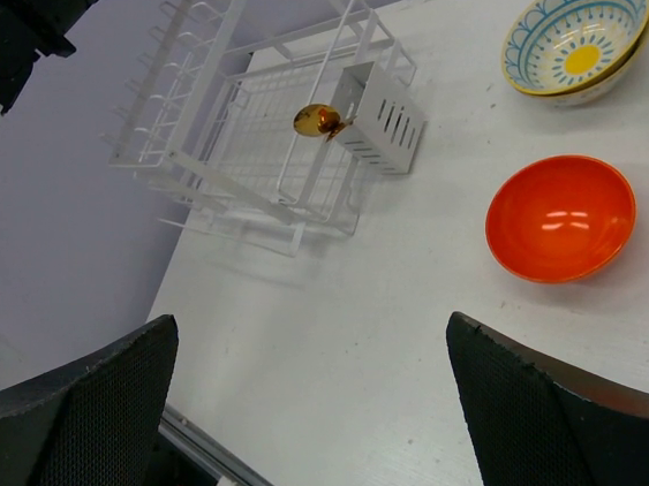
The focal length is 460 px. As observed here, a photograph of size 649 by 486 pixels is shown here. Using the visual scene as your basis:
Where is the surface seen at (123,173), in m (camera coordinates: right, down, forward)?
(-0.368, -0.127, 0.825)

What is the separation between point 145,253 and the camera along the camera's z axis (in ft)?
2.85

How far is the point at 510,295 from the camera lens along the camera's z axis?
42.6 centimetres

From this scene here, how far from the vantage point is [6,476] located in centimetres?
6.5

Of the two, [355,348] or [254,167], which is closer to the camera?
[355,348]

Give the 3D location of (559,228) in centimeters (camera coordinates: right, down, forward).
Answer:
(20.5, -1.2, 39.7)

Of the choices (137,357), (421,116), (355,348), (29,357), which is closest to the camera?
(137,357)

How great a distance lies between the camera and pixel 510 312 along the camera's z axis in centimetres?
42.0

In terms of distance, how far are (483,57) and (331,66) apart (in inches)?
10.55

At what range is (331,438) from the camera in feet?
1.61

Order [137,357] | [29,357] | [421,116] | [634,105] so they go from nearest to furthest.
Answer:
1. [137,357]
2. [634,105]
3. [421,116]
4. [29,357]

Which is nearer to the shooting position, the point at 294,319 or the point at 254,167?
the point at 294,319

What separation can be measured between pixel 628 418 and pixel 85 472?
0.10 meters

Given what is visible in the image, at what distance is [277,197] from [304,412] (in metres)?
0.33

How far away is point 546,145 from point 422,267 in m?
0.17

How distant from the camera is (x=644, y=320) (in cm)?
35.1

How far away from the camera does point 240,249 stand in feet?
2.40

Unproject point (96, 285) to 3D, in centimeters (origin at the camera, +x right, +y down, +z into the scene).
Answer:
(-41.4, 7.6, 80.9)

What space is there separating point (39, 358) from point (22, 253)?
0.598 ft

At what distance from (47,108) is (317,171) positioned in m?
0.51

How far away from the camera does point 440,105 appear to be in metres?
0.57

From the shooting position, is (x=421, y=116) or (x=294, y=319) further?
(x=294, y=319)

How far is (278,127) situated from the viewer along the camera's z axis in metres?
0.79
